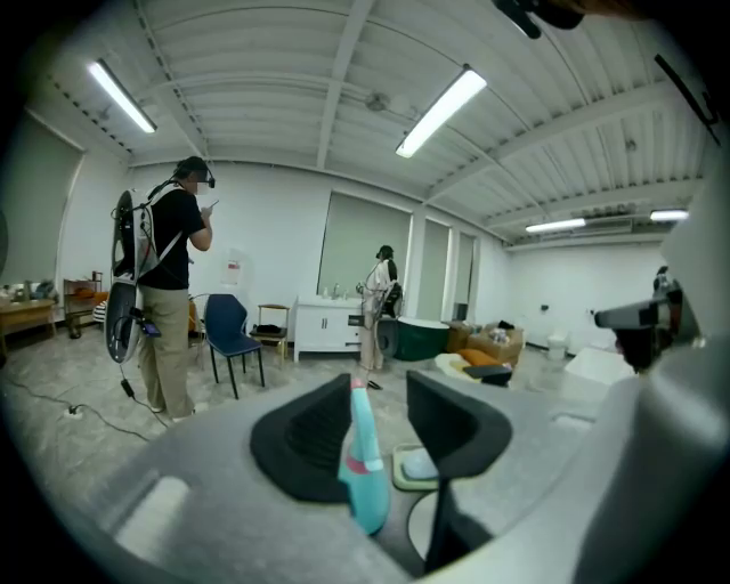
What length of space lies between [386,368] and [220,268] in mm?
2590

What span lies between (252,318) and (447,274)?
11.556 ft

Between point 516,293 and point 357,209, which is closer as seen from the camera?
point 357,209

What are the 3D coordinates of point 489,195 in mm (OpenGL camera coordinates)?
(2076, 1635, -2494)

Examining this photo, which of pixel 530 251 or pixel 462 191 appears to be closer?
pixel 462 191

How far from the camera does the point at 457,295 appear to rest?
3616mm

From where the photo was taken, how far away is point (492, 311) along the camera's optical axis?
12.656 feet

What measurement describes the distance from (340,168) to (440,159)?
56.12 inches

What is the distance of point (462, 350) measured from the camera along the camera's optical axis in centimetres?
211.1

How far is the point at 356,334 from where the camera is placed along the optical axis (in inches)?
84.53

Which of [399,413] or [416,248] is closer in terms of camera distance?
[399,413]

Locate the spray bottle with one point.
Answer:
(363, 468)

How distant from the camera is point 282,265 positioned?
226.0 centimetres

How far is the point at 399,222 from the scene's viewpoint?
9.857 feet

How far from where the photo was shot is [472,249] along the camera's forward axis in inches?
147.05

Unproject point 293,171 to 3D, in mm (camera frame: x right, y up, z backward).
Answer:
(-1201, 1782, -2219)

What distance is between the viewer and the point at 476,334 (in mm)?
2444

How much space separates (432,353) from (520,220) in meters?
3.05
